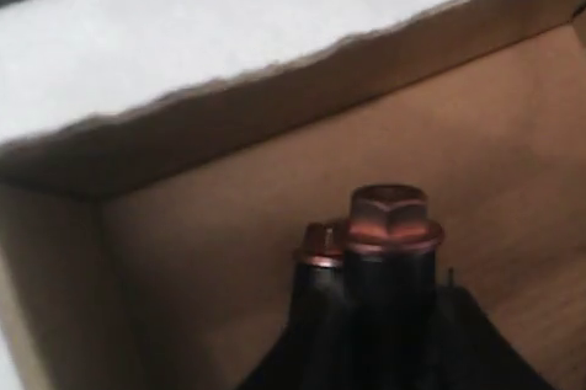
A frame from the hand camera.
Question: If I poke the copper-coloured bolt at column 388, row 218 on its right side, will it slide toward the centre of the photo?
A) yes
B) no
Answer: A

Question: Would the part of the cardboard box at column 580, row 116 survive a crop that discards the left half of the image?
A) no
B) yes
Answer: B

